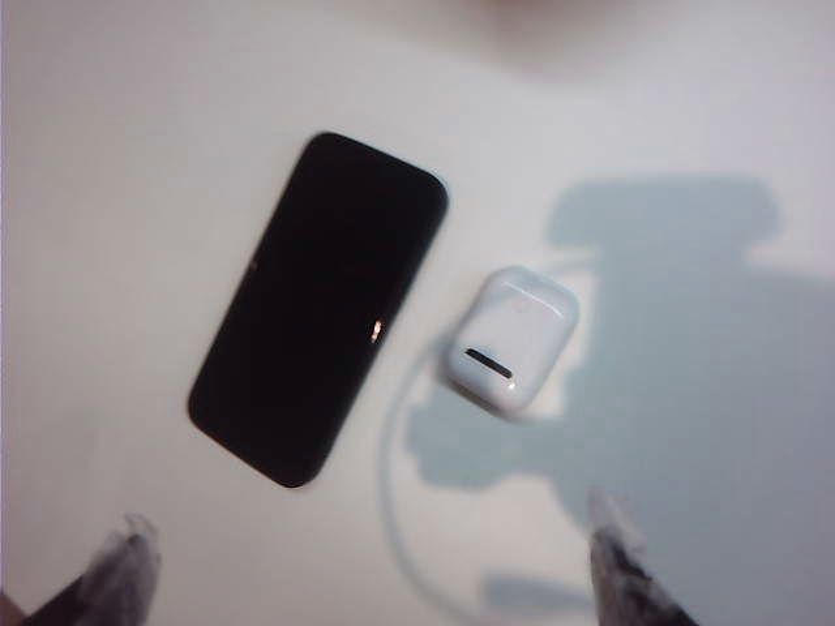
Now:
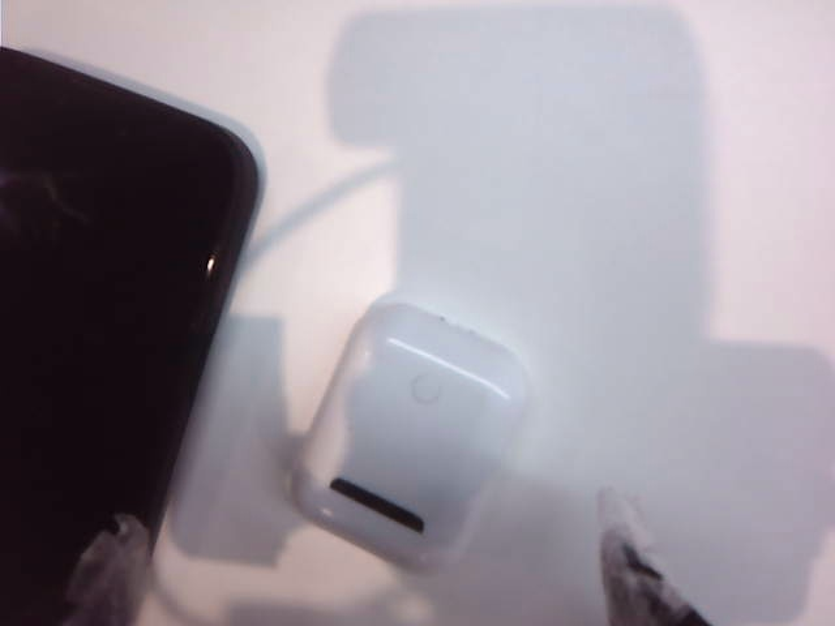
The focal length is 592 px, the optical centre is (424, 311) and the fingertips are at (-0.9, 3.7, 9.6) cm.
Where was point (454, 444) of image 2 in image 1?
[532, 336]
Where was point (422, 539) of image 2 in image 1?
[509, 382]
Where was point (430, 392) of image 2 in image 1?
[523, 309]
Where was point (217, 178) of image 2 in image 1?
[427, 199]
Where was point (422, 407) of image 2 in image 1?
[517, 315]
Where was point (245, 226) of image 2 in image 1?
[436, 225]
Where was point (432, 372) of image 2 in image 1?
[526, 299]
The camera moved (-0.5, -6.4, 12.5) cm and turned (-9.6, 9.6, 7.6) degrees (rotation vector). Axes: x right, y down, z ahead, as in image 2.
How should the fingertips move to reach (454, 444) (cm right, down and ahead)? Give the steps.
In image 1: (532, 336)
Lens distortion: small
Without the rotation = (532, 336) rotated by (9.6, -9.6, -7.6) degrees = (428, 229)
Disparity in y = 229 - 444 = -215 px
Pixels from centre = 229 - 311 = -82 px
Depth = (focal length × move down - pixels from centre × move ahead) / disparity = (592 × (-6.4) - (-82) × 12.5) / (-215) = (-3788.8 - (-1025)) / (-215) = -2763.8 / (-215) = 12.9 cm
Right of the camera = (x - centre x) × depth / focal length = (454 - 424) × 12.9 / 592 = 0.7 cm
Down from the camera = (y - centre y) × depth / focal length = (444 - 311) × 12.9 / 592 = 2.9 cm
Offset = (right, down, depth) - fingertips = (0.7, 2.9, 12.9) - (-0.9, 3.7, 9.6) = (1.6, -0.8, 3.3) cm
Between the fingers? no
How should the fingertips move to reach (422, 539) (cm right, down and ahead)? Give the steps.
In image 1: (509, 382)
Lens distortion: small
Without the rotation = (509, 382) rotated by (9.6, -9.6, -7.6) degrees = (411, 277)
Disparity in y = 277 - 539 = -262 px
Pixels from centre = 277 - 311 = -34 px
Depth = (focal length × move down - pixels from centre × move ahead) / disparity = (592 × (-6.4) - (-34) × 12.5) / (-262) = (-3788.8 - (-425)) / (-262) = -3363.8 / (-262) = 12.8 cm
Right of the camera = (x - centre x) × depth / focal length = (422 - 424) × 12.8 / 592 = 0.0 cm
Down from the camera = (y - centre y) × depth / focal length = (539 - 311) × 12.8 / 592 = 4.9 cm
Offset = (right, down, depth) - fingertips = (0.0, 4.9, 12.8) - (-0.9, 3.7, 9.6) = (0.9, 1.2, 3.2) cm
Between the fingers? no
